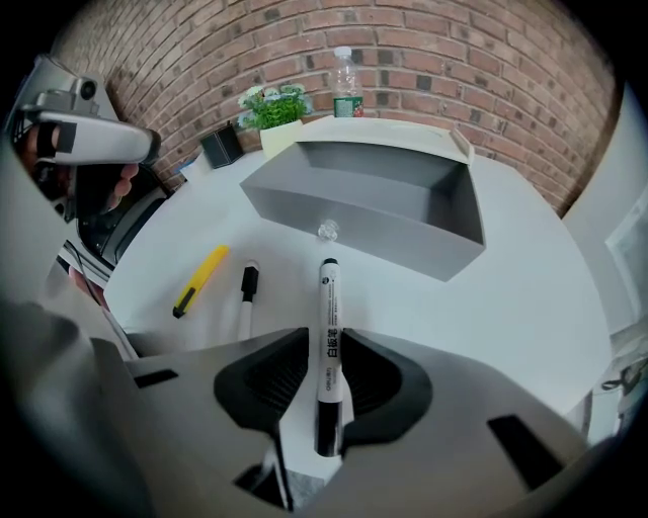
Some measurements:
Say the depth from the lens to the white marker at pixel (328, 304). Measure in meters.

about 0.113m

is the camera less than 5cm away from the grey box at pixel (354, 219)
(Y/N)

N

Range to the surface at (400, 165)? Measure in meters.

about 0.171m

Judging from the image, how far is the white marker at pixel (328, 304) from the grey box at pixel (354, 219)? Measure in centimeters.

about 6.7cm

